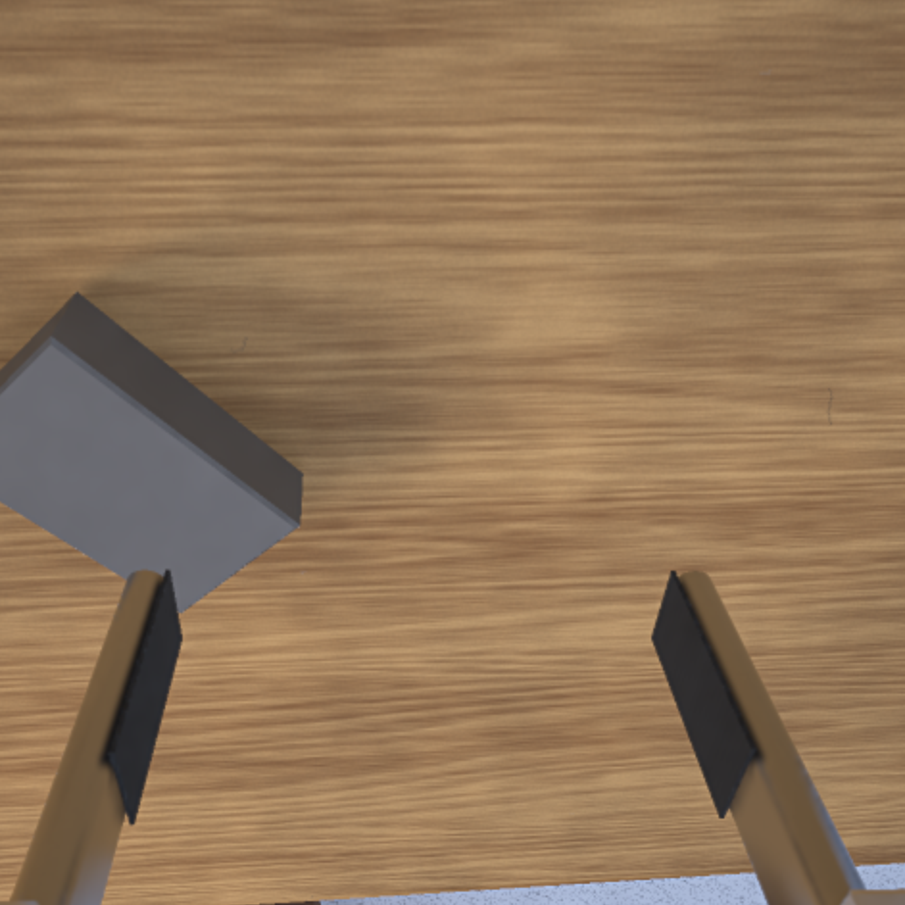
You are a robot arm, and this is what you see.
Is the block at <123, 458> left or right of the robot hand?
Options: right | left
left
Please estimate how far the block at <123, 458> lies ahead of the gripper tips along its pointing axis.
Options: 2.8 in | 1.4 in
1.4 in
How far past the fingertips, in the pointing direction, is the spot at <104, 608>?
Options: 1.6 in | 2.4 in
2.4 in
How much further along its pointing direction must the tool tip go to reach the level of the spot at <736, 373>?
Options: 2.5 in | 1.5 in
2.5 in
Is the spot at <104, 608> on the gripper's right or left side?
Options: right | left
left
Is the spot at <339, 404> beyond where the jaws end up after a 4 in advance along their pointing direction?
Options: Yes | No
No
Sideways move to line up with the spot at <339, 404>, please. Measure in inches.
0.7 in left
